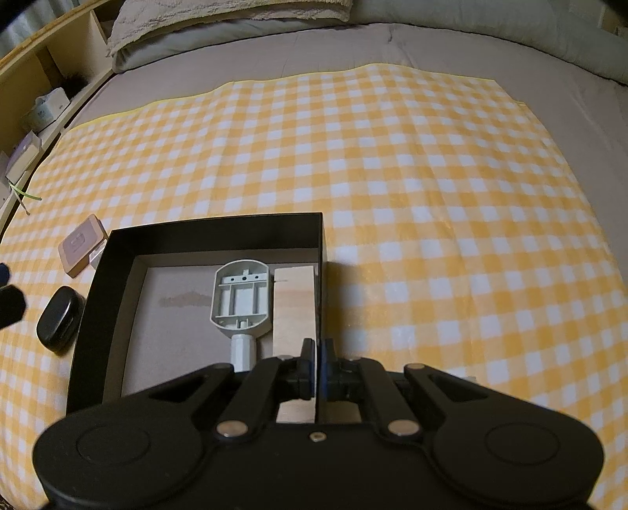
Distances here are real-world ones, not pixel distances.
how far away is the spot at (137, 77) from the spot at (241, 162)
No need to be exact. 591 mm
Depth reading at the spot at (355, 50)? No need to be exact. 478 mm
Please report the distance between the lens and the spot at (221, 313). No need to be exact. 226 mm
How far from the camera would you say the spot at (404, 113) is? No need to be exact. 344 mm
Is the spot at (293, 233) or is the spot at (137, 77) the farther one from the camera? the spot at (137, 77)
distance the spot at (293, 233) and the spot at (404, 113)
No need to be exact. 258 mm
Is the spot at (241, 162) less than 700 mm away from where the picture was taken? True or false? true
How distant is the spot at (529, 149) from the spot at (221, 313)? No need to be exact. 443 mm
